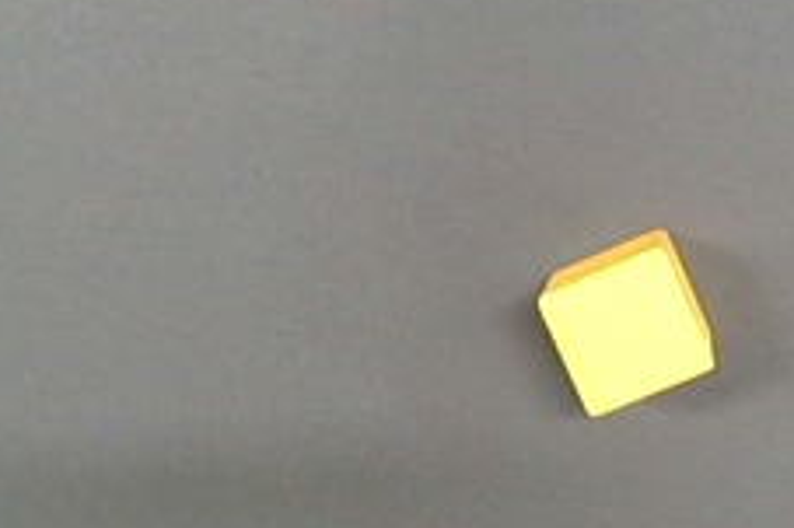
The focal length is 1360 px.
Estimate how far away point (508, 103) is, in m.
0.525
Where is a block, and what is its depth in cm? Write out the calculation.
Position in the image: (624, 323)
Opposite edges: (597, 252), (656, 397)
Size in pixels = √((656 - 597)² + (397 - 252)²) = 157 px
Actual size ≈ 5.9 cm
Depth = focal length × actual size / size in pixels = 1360 × 5.9 / 157 = 51.1 cm
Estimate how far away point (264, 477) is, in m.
0.569
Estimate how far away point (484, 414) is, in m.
0.556
